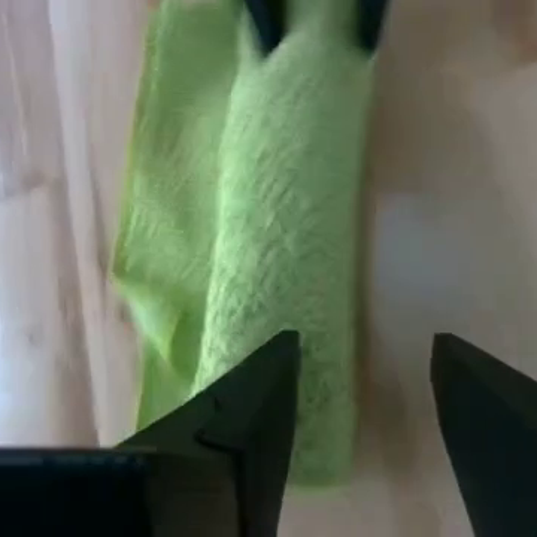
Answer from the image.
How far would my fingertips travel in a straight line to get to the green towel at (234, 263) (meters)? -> 0.044
